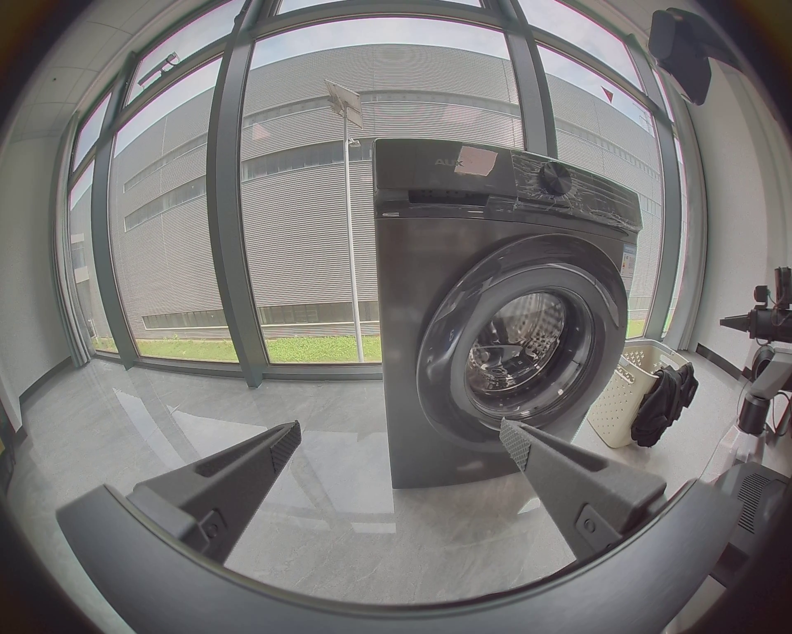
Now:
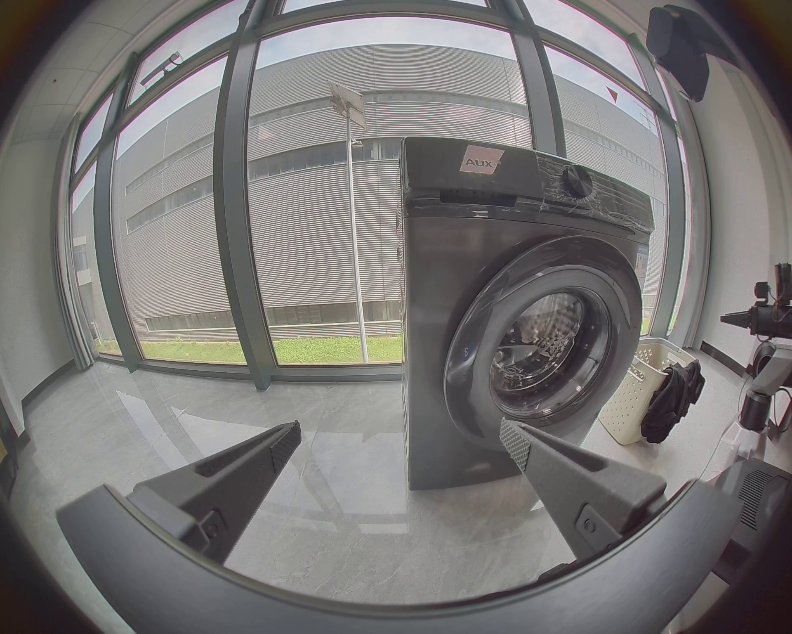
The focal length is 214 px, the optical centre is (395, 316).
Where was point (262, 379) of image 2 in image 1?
[254, 377]
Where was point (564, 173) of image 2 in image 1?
[541, 171]
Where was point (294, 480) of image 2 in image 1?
[281, 476]
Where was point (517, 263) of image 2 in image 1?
[489, 262]
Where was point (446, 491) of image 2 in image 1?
[430, 490]
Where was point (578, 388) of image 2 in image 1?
[560, 391]
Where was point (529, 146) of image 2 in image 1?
[521, 147]
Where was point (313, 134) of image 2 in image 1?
[306, 135]
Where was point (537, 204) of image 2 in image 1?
[511, 203]
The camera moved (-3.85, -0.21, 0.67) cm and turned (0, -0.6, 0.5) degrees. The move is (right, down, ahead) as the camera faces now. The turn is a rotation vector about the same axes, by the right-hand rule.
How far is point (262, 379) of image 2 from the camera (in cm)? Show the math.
Same point in image 1: (254, 377)
Lens distortion: too large to triangulate
Depth by eye ~ 99.0 cm
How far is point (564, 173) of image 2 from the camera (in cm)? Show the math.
Same point in image 1: (541, 171)
Lens distortion: too large to triangulate
Depth by eye ~ 25.3 cm
